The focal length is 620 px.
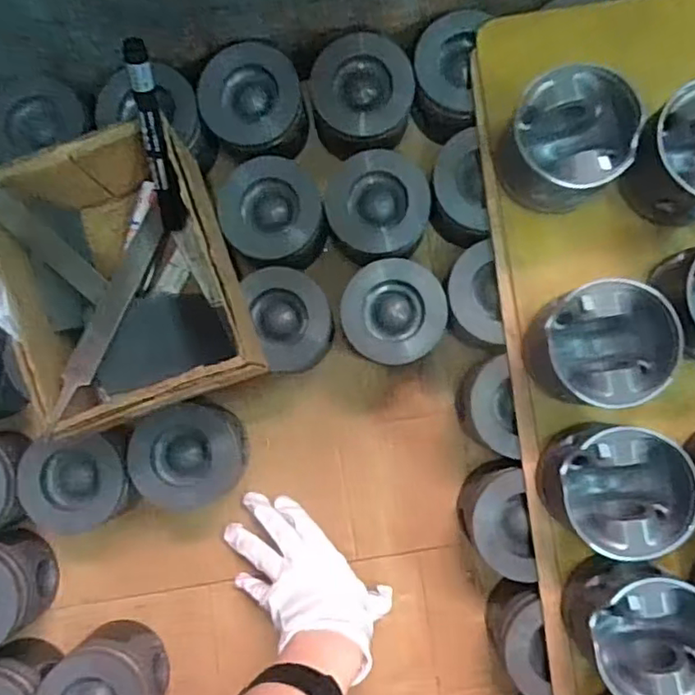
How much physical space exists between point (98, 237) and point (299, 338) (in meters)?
0.20

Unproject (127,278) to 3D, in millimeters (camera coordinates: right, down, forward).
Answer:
(-174, -55, 495)

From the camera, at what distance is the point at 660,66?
0.55m

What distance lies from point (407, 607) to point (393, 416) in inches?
6.98

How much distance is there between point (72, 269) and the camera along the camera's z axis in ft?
1.56

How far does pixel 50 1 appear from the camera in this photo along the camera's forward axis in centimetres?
47.4

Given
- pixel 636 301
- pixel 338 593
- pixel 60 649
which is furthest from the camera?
pixel 60 649

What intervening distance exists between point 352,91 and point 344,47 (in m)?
0.04

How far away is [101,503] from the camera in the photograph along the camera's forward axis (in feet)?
1.71

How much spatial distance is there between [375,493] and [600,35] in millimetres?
446

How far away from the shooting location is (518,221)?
511 mm

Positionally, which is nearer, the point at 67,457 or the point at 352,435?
the point at 67,457

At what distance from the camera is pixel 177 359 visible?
517 millimetres

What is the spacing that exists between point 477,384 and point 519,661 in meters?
0.23

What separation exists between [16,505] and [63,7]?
0.41 m

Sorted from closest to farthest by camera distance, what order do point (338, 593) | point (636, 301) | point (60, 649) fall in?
1. point (636, 301)
2. point (338, 593)
3. point (60, 649)

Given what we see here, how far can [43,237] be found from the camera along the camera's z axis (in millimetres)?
471

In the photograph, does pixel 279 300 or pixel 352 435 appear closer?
pixel 279 300

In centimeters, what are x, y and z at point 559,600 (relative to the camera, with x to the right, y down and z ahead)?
(16.6, 19.9, 49.1)

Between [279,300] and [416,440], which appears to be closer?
[279,300]

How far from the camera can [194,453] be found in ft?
1.76

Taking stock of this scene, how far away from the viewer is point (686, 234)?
506 millimetres

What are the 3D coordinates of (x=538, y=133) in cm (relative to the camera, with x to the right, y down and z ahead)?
(14.3, -16.0, 46.7)
